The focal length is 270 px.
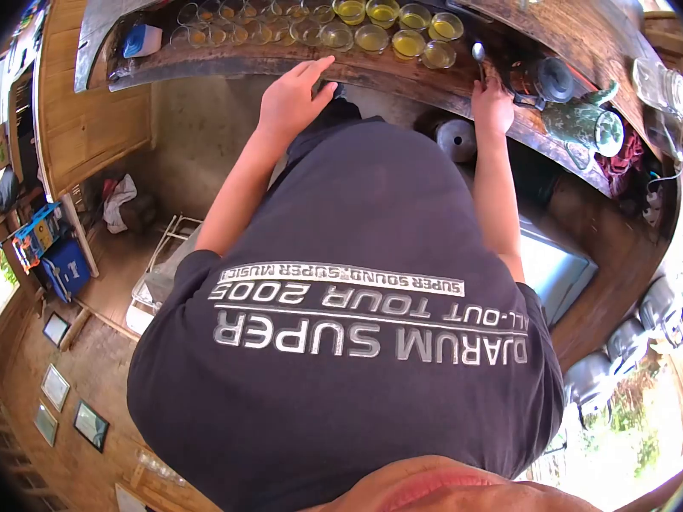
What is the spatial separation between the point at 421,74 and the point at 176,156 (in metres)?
1.824

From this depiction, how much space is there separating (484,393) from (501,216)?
0.333m

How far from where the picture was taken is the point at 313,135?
19.75 inches

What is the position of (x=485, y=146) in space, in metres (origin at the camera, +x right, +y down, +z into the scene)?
(0.270, -0.207, 0.412)

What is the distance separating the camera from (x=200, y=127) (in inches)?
55.65

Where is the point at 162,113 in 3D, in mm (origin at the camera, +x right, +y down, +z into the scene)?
(-1252, -976, 1313)

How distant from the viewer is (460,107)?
47.7cm

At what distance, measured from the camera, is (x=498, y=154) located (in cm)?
40.5

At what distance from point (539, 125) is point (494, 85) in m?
0.206

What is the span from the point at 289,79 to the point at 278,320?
353mm

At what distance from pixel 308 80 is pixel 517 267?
45.6 cm

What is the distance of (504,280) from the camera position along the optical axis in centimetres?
22.4

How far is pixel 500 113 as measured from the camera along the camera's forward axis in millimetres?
387

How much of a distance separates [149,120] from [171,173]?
0.484 m

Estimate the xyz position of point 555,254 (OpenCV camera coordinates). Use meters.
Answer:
(0.745, -0.003, 0.700)

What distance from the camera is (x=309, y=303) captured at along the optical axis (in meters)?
0.183

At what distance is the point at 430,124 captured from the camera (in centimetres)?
176.9

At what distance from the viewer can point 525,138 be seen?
0.490 metres
